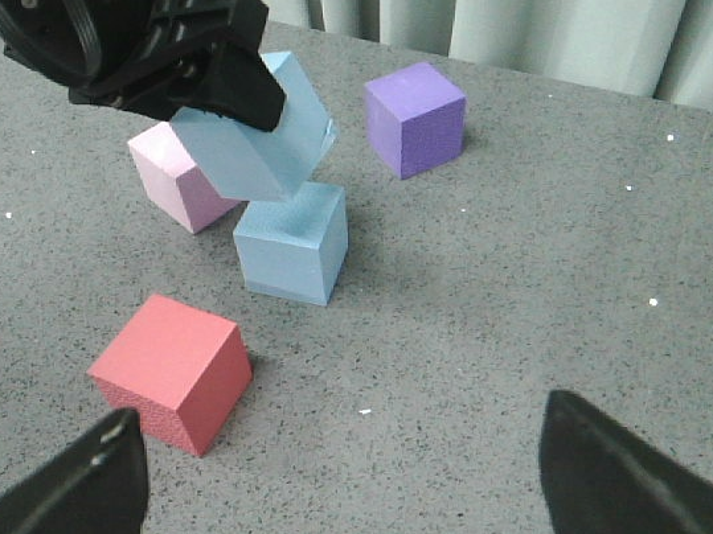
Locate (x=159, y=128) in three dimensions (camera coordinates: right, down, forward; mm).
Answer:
(-151, -106, 497)

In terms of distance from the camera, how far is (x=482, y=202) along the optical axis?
51.8 cm

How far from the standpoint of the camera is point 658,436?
0.386 metres

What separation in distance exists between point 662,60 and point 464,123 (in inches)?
7.09

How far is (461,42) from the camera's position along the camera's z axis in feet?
2.125

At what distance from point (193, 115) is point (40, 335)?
0.220m

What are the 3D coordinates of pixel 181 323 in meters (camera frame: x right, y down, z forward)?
(-0.101, 0.033, 0.376)

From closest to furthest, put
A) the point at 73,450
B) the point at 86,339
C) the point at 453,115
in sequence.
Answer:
the point at 73,450
the point at 86,339
the point at 453,115

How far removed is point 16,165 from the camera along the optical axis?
56.8cm

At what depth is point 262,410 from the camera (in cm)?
40.4

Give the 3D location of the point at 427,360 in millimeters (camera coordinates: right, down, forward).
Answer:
(46, 61, 425)

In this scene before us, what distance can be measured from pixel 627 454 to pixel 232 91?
9.94 inches

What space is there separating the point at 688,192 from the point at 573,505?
0.481 meters

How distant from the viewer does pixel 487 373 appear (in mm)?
417

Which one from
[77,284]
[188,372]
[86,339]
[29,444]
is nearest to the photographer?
[188,372]

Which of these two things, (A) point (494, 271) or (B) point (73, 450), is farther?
(A) point (494, 271)

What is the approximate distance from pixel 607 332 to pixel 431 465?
5.99 inches

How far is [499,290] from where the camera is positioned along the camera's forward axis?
1.511 ft

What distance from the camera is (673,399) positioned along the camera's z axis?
15.79 inches

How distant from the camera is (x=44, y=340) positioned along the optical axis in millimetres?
444

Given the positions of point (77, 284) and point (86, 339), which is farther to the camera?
point (77, 284)

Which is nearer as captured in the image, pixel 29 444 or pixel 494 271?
pixel 29 444

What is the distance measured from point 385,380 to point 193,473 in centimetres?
12.9
